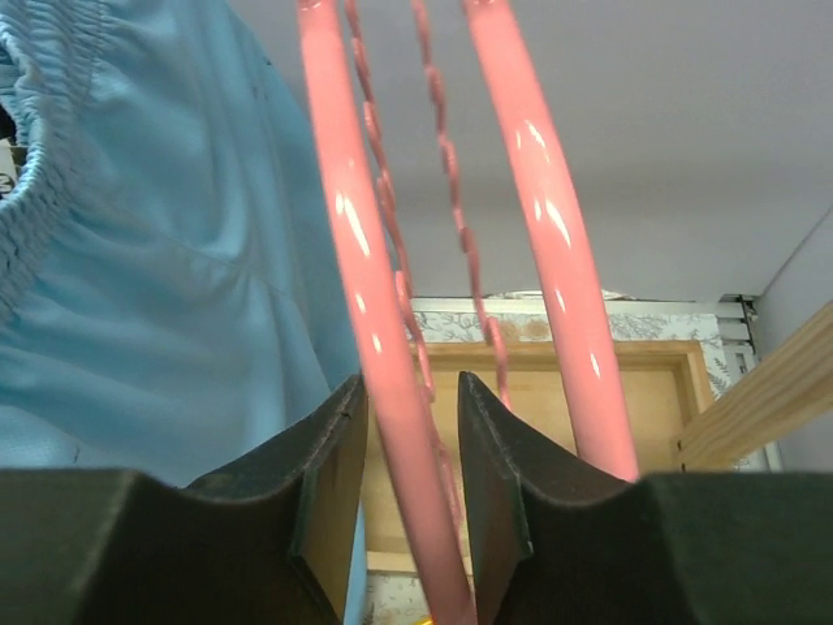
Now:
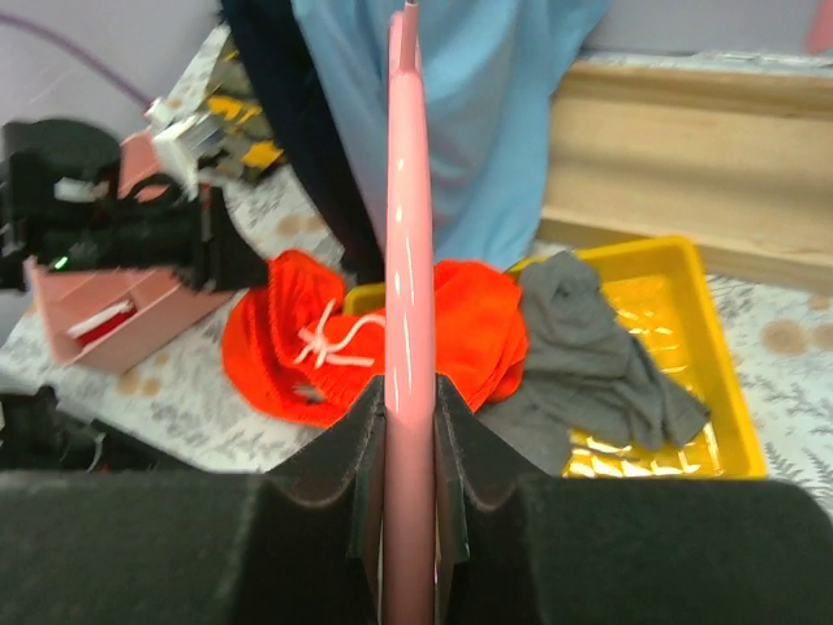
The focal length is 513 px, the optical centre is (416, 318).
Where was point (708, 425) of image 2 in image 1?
out of view
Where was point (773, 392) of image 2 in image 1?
out of view
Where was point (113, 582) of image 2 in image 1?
on the gripper
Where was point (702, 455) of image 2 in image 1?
out of view
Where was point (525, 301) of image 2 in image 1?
out of view
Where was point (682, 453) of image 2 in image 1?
out of view
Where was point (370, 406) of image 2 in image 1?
on the gripper
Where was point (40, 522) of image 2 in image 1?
on the gripper
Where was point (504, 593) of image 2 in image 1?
on the gripper
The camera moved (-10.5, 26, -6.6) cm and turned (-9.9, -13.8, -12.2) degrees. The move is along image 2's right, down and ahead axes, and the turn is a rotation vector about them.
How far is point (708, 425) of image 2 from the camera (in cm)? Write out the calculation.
In image 1: out of view, so can't triangulate
Estimated depth: about 48.7 cm
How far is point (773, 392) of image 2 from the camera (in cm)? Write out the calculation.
In image 1: out of view, so can't triangulate
Estimated depth: about 49.5 cm
